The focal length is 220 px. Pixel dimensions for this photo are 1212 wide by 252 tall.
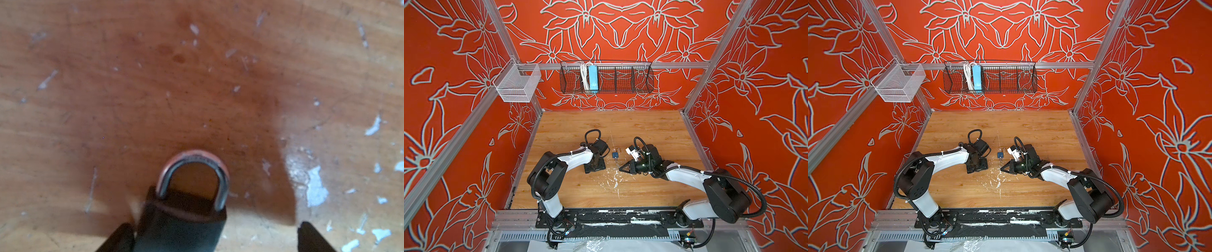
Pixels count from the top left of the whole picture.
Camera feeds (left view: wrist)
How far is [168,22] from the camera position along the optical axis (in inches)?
2.80

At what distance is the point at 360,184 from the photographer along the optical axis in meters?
0.096

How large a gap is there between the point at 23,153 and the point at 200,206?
7.0cm

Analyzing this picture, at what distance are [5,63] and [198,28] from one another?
0.065 metres

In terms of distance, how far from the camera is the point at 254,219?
10.3 centimetres

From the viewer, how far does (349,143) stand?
88 millimetres

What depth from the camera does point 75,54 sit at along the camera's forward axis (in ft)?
0.246

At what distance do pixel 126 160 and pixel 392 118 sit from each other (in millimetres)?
106

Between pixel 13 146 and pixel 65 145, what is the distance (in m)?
0.019

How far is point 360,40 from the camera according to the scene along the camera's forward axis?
7.3 centimetres

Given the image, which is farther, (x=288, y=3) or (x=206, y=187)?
(x=206, y=187)

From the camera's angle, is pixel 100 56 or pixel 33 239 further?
pixel 33 239

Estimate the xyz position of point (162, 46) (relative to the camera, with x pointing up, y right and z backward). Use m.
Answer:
(0.025, -0.013, -0.074)

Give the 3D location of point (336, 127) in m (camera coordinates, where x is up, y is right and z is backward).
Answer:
(0.000, 0.053, -0.086)

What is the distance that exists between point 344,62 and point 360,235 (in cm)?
8.1

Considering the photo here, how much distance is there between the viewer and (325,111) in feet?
0.272

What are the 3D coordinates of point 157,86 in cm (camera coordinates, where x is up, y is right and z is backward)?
(1.3, -1.5, -7.9)

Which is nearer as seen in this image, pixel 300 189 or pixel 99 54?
pixel 99 54

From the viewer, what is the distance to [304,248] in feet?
0.293

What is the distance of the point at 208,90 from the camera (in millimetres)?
80

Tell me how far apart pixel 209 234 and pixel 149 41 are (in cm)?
7.0
